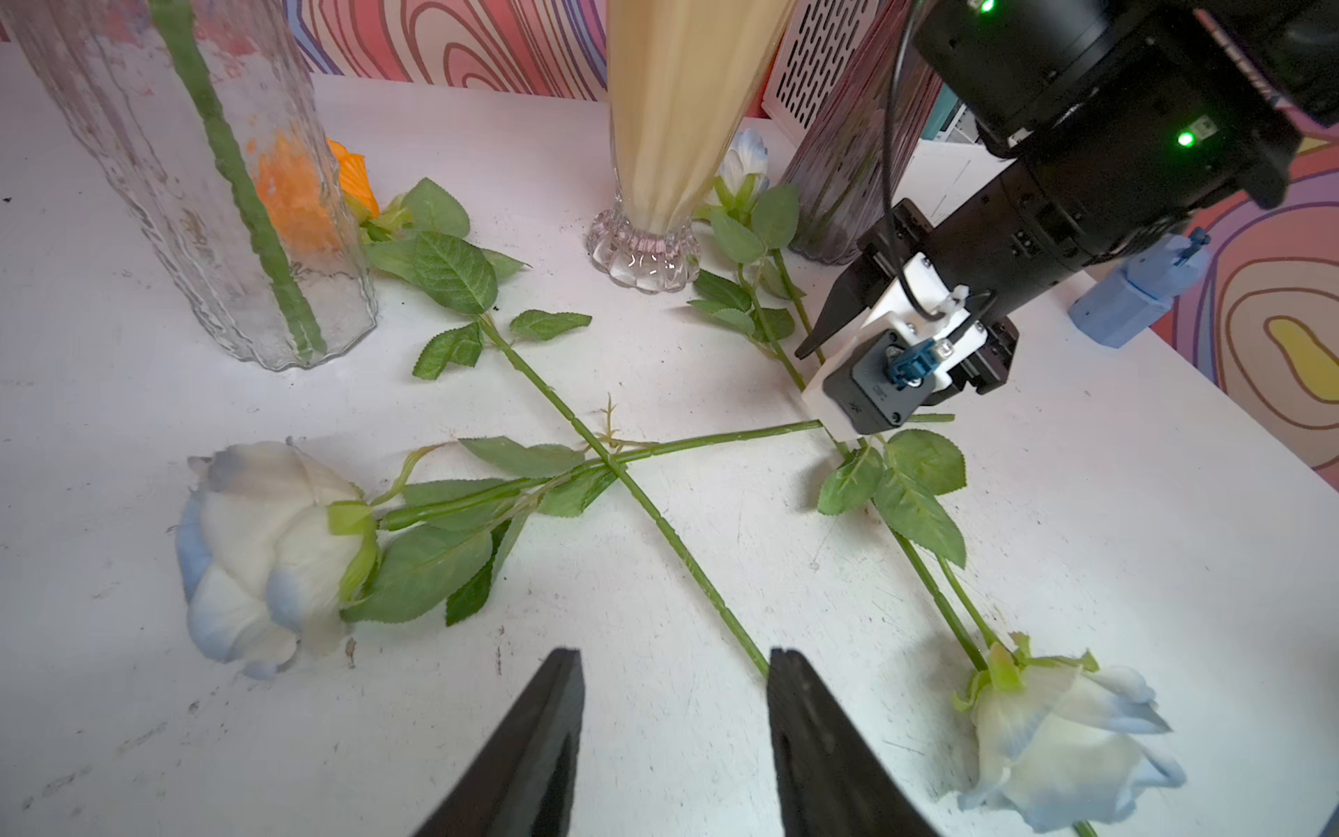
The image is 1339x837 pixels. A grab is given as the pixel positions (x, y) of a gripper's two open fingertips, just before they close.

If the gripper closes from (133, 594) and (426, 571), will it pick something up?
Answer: Yes

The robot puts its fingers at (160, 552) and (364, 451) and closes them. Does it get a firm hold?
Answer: Yes

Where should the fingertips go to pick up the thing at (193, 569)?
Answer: [[312, 448], [322, 664]]

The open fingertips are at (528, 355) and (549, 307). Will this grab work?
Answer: Yes

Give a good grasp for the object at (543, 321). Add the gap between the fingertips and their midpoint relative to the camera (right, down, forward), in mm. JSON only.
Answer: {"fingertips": [[552, 357], [557, 308]], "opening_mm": 41, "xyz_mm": [-74, -48, 299]}

